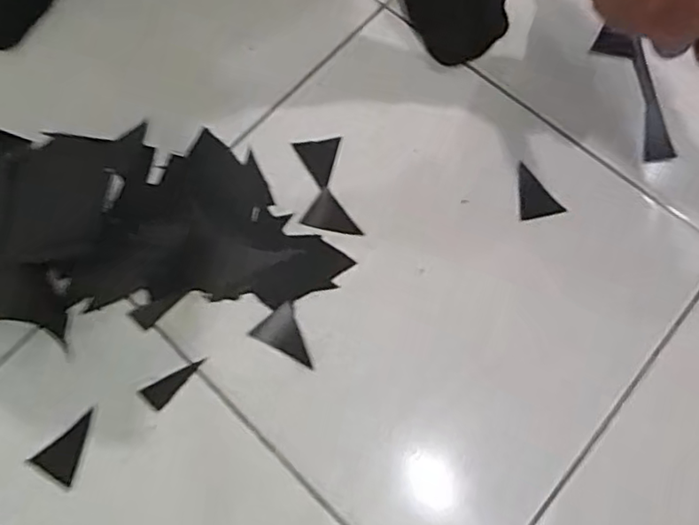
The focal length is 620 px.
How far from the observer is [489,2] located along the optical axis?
0.628 meters

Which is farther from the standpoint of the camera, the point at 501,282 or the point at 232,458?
the point at 501,282

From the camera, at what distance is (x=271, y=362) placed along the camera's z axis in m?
0.534

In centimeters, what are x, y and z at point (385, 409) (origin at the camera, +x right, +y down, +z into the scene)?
(2.7, 11.7, 54.1)

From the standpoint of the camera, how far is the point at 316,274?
1.839ft

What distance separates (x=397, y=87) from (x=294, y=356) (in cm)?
28.4

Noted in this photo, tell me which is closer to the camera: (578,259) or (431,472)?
(431,472)

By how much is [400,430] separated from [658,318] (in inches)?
9.61

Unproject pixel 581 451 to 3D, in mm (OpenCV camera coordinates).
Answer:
(181, 147, 550)

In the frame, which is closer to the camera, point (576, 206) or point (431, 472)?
point (431, 472)

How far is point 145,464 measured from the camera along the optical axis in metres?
0.512

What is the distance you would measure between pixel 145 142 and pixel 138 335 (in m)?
0.187

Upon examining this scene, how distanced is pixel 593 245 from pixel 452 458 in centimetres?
22.8

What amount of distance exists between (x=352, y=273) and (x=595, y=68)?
33.1 centimetres

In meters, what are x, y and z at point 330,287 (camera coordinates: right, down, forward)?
(-0.019, 0.020, 0.558)

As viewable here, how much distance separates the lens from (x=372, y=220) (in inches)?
22.66

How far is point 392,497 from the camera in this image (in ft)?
1.712

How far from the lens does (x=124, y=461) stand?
20.09 inches

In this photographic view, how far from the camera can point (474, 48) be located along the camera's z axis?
2.071ft

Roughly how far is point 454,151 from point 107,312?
354 millimetres

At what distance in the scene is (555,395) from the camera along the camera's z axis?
1.844 ft
